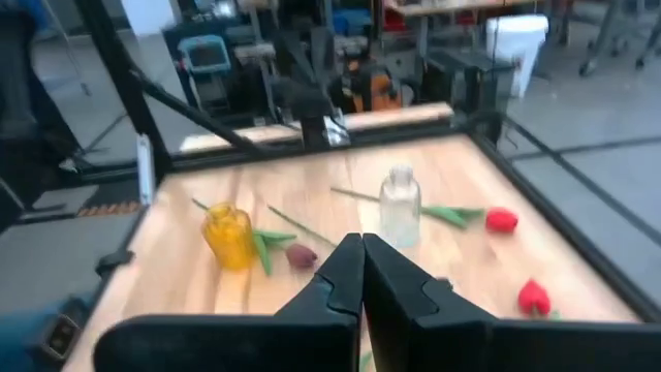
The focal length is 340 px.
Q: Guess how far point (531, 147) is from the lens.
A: 7 ft.
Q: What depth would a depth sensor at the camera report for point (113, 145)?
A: 9 ft.
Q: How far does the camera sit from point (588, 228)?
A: 5 ft.
